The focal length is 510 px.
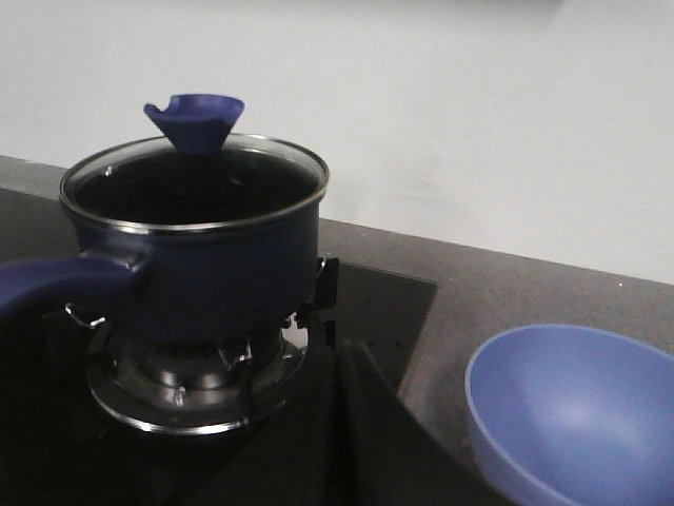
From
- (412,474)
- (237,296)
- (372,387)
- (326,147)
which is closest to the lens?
(412,474)

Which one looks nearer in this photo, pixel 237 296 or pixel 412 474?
pixel 412 474

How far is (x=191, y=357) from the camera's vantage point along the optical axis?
0.351 meters

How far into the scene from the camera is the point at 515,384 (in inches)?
13.58

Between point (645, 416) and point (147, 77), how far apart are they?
0.604 m

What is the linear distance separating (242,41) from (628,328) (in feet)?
1.607

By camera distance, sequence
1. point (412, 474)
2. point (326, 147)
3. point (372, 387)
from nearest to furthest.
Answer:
point (412, 474) < point (372, 387) < point (326, 147)

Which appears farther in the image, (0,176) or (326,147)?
(0,176)

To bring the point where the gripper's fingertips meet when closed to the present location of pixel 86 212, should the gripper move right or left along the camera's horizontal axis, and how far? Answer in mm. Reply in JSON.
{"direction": "left", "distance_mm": 140}

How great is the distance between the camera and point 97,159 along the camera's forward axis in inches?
13.85

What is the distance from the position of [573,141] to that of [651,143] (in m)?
0.071

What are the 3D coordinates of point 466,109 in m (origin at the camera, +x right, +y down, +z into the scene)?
(0.131, -0.140, 0.544)

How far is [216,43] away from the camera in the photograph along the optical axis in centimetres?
58.8

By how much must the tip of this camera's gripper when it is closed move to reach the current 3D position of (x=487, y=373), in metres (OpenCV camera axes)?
(0.090, 0.050, 0.204)

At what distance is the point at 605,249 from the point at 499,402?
0.313 metres

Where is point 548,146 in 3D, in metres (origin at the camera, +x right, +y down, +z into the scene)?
(0.214, -0.099, 0.537)

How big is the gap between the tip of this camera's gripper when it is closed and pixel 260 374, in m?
0.271

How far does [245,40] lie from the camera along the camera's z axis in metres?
0.577

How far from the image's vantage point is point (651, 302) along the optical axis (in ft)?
1.673

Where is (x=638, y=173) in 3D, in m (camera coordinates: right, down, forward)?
(0.301, -0.069, 0.526)

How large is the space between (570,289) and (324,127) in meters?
0.316

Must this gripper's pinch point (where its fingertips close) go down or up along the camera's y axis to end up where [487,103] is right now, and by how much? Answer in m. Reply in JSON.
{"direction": "up", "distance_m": 0.175}

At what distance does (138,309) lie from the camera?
298 mm

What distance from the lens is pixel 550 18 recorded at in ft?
1.605

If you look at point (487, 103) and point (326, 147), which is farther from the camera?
point (326, 147)

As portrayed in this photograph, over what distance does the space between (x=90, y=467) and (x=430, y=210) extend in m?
0.423

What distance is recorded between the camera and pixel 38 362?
1.283 ft
